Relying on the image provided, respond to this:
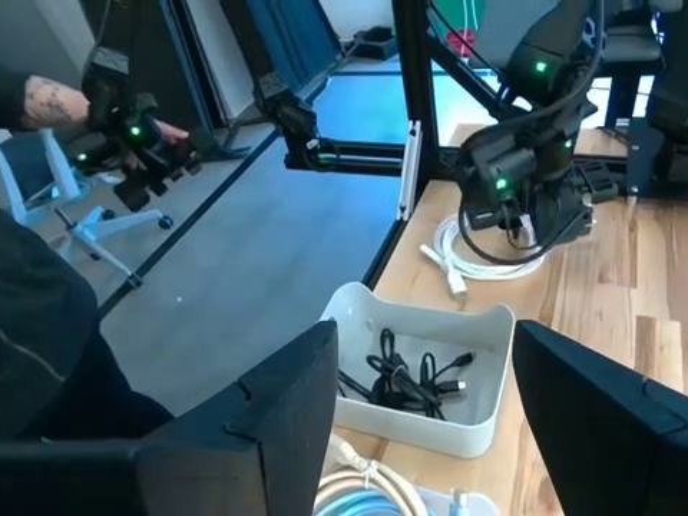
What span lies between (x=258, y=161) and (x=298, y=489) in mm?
2801

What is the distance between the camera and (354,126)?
275.3 cm

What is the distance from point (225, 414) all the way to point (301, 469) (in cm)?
2.0

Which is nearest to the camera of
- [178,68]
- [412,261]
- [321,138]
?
[412,261]

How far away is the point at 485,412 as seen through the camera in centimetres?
45.7

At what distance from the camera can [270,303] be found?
1.870 m

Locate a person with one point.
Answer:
[7,287]

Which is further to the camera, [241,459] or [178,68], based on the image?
[178,68]

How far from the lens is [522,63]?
424 millimetres

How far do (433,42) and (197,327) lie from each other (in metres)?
1.539

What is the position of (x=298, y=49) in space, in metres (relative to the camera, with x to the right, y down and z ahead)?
(-0.297, -1.402, 3.159)

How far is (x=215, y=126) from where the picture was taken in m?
2.937

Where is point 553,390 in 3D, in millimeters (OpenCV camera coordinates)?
(38, 24, 82)

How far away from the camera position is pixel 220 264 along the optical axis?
6.979 ft

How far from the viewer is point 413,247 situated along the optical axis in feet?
2.193

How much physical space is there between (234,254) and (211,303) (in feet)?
0.945

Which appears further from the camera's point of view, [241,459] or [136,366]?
[136,366]

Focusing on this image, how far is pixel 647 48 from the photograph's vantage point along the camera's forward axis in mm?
818
